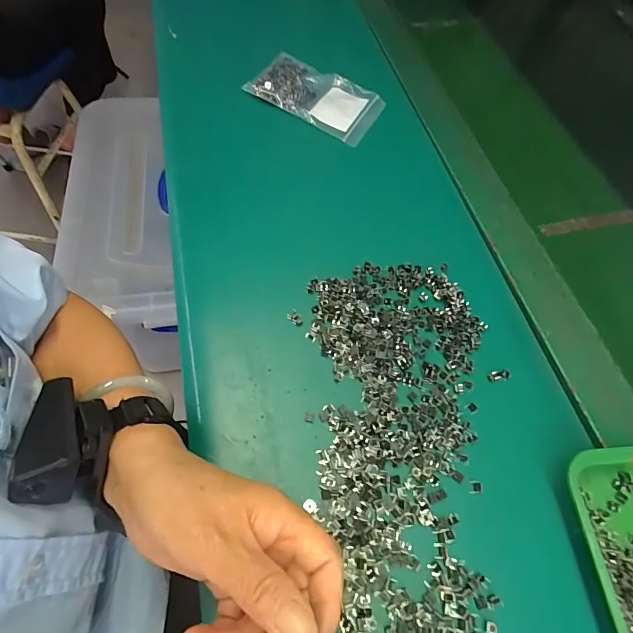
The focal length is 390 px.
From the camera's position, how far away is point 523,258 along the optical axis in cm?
38.7

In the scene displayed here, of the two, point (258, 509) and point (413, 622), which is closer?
point (258, 509)

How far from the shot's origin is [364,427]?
0.939ft

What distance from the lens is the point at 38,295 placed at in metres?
0.256

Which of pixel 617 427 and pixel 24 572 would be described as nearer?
pixel 24 572

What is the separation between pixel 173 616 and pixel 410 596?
0.969 feet

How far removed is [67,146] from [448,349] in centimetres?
139.0

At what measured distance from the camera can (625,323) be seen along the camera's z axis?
506 mm

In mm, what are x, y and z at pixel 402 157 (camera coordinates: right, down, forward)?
(108, -199, 488)

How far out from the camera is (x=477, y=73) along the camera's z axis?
755 mm

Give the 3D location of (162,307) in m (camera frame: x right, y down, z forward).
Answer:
(-0.284, -0.018, 0.718)

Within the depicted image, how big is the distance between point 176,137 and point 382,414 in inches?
20.44

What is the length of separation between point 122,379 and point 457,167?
44.5 centimetres

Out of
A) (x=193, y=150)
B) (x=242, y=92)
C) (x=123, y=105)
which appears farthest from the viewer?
(x=123, y=105)

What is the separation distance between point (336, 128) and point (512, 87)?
0.596 m

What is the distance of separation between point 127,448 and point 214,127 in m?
0.473

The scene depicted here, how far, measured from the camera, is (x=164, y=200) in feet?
2.738

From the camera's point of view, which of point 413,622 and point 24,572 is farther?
point 413,622

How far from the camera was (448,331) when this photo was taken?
0.336 m

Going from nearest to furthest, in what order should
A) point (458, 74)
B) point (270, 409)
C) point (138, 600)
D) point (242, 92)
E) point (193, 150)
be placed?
point (270, 409) < point (138, 600) < point (242, 92) < point (193, 150) < point (458, 74)

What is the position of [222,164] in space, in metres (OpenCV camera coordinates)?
(-0.144, -0.232, 0.593)

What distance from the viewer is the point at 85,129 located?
97.5 cm

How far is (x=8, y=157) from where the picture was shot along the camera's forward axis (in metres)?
1.312
